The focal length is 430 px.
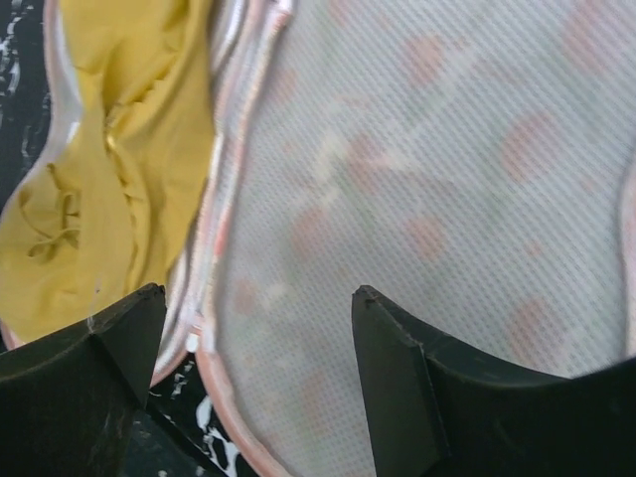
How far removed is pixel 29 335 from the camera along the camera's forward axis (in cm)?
24.9

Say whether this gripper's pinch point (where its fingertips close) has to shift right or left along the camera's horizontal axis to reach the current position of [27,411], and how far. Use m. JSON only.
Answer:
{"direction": "left", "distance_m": 0.023}

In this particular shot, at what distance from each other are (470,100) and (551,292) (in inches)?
3.44

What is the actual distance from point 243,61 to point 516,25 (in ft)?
0.42

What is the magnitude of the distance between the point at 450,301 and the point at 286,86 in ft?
0.46

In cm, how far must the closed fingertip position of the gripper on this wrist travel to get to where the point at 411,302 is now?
8.3

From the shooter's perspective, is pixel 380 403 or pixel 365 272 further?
pixel 365 272

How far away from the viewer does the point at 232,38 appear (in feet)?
0.72

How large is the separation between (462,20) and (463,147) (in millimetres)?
58

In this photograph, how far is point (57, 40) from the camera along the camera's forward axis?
27.6 centimetres

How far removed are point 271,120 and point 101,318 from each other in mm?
158

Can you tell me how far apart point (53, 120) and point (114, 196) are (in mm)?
121

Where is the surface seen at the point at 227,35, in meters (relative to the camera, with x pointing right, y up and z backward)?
(-0.047, 0.105, -0.219)

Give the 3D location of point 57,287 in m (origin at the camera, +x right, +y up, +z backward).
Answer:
(-0.164, -0.031, -0.255)

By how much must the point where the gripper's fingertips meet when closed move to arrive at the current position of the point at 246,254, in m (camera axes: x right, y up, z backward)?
(-0.017, 0.010, -0.087)

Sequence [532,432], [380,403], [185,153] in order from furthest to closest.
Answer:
[185,153], [380,403], [532,432]

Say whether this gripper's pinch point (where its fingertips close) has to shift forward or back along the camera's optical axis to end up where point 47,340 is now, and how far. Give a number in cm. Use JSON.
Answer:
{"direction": "back", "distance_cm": 6.0}

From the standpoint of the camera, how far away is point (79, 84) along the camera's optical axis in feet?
0.83

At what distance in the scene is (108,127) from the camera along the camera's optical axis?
228 millimetres

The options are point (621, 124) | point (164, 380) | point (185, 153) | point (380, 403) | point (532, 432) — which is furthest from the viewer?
point (164, 380)

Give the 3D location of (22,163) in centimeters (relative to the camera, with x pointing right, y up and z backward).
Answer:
(-23.8, 6.1, -32.4)

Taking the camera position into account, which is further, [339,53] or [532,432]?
[339,53]

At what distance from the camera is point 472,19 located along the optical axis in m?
0.20

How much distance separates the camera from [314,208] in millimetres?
221

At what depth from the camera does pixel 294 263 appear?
223mm

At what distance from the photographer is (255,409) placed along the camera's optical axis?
225 millimetres
